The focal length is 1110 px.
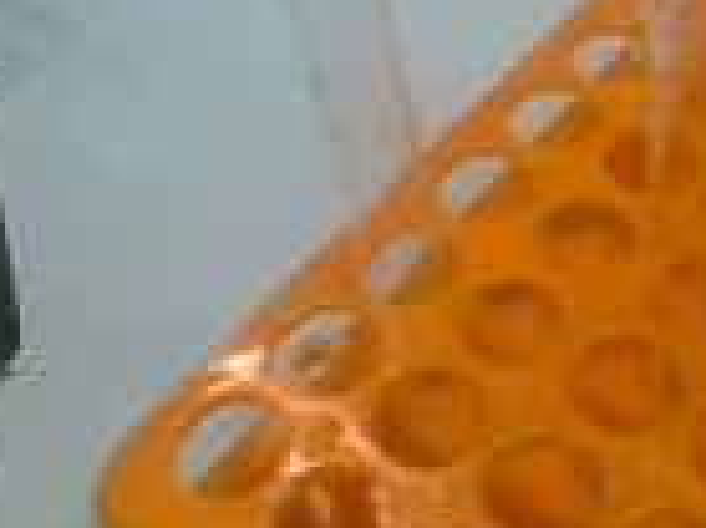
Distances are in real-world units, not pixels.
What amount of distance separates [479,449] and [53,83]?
0.685 feet

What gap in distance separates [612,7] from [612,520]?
121mm

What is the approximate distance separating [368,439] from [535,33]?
17.0cm

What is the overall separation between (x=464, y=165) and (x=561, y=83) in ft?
0.09

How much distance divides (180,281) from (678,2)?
162mm

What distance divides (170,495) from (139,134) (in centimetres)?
15.4

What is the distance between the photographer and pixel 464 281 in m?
0.19

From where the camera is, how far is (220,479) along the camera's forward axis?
18.0 centimetres

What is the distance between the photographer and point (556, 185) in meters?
0.20

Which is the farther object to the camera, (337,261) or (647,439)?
(337,261)

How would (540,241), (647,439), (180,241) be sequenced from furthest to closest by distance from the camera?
(180,241), (540,241), (647,439)

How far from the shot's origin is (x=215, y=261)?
27.4 centimetres

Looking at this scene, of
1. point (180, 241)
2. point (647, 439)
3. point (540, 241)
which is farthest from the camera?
point (180, 241)

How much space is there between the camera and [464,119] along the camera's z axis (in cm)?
22.1

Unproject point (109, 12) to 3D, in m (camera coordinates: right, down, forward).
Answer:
(-0.076, -0.080, 0.352)

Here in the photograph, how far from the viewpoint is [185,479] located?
0.635 ft

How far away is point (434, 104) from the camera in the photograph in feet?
0.98

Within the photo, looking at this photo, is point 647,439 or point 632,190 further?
point 632,190

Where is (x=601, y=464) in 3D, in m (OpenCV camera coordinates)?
(0.038, 0.030, 0.167)

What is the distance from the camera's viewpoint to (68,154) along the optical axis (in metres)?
0.31

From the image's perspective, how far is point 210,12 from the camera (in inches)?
13.52

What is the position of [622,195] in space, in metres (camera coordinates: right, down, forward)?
(0.050, -0.013, 0.200)

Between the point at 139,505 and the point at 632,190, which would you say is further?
the point at 632,190
